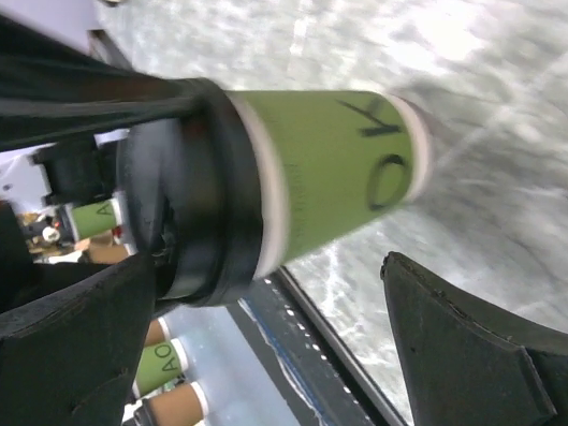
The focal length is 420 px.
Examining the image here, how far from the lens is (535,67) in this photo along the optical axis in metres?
0.156

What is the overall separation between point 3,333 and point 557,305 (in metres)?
0.193

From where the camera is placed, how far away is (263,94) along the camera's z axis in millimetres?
163

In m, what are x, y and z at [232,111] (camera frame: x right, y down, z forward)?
(-0.017, -0.034, 0.140)

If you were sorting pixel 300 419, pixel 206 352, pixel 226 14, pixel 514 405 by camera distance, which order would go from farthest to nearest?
pixel 206 352 > pixel 300 419 > pixel 226 14 > pixel 514 405

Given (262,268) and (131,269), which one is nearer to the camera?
(131,269)

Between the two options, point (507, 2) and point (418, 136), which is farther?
point (418, 136)

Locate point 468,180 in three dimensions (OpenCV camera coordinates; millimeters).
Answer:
(85, -15, 194)

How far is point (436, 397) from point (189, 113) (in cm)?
10.7

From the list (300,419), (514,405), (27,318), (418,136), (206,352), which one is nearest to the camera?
(514,405)

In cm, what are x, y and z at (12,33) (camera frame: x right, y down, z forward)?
(-8.4, -5.6, 12.9)

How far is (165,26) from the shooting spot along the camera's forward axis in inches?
17.49

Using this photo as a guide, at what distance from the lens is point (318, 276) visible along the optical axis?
32.4cm

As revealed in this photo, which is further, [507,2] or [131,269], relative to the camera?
[507,2]

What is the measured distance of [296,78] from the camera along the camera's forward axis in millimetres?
280

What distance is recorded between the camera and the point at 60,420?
86 millimetres

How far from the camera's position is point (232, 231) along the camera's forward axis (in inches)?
5.33

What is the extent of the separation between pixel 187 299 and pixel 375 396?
0.666 feet

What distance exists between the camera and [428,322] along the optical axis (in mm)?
102

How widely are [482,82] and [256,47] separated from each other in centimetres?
18.3

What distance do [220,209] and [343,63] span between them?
0.482 feet

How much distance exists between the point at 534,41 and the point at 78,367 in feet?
0.592

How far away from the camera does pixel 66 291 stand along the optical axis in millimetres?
105
